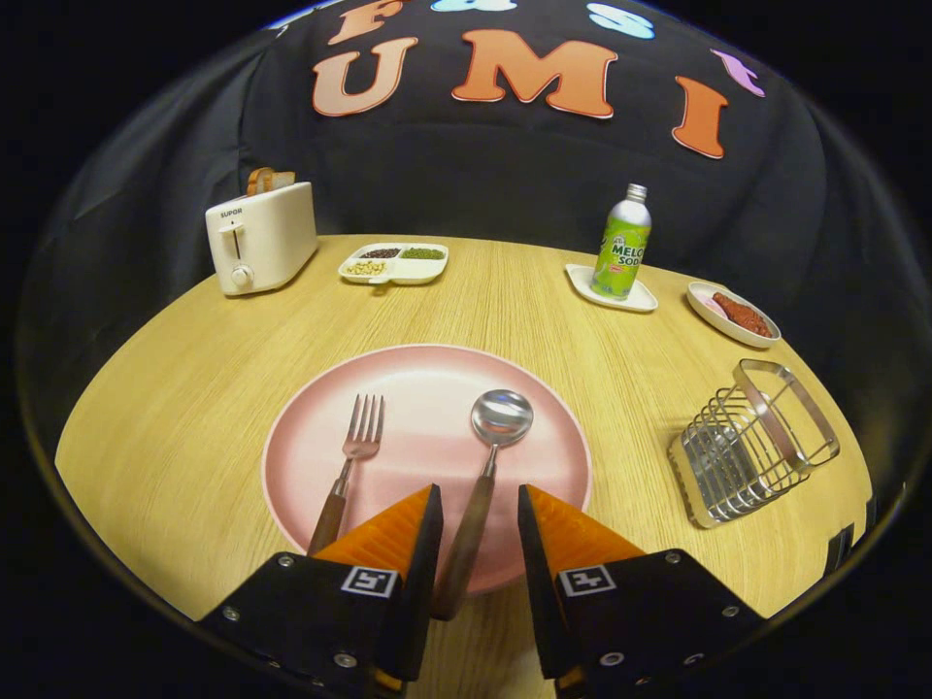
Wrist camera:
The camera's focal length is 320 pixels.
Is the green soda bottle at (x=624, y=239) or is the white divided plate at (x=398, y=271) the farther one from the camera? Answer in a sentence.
Of the green soda bottle at (x=624, y=239) and the white divided plate at (x=398, y=271), the camera is farther from the white divided plate.

